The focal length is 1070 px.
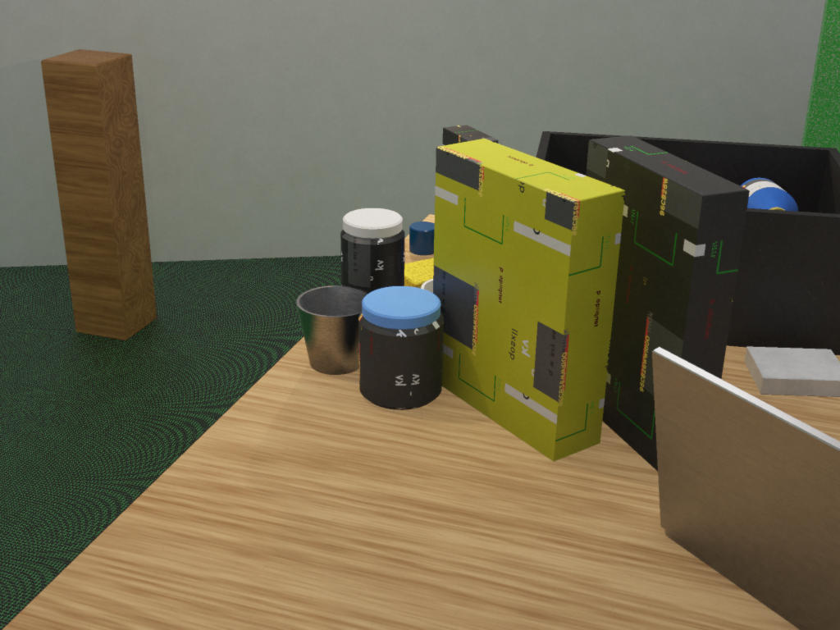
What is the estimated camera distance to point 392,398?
3.680ft

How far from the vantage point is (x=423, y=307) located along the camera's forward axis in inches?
43.68

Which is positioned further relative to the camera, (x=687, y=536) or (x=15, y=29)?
(x=15, y=29)

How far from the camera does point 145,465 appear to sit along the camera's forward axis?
8.778 ft

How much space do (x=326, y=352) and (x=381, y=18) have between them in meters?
2.682

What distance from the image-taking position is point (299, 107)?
3743 millimetres

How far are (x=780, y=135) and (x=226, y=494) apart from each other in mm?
3507

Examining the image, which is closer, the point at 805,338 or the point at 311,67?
the point at 805,338

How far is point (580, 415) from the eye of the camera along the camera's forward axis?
1.043 metres

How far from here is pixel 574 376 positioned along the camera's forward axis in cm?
101.7

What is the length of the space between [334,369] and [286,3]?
265.9 cm

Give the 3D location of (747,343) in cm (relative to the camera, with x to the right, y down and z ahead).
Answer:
(39.1, 3.4, 128.1)

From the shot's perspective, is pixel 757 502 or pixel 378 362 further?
pixel 378 362

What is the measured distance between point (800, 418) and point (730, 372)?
0.370 feet

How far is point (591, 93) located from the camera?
3.862m

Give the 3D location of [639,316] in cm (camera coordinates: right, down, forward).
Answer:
(20.9, 0.1, 102.2)

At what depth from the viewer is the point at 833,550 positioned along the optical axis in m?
0.759
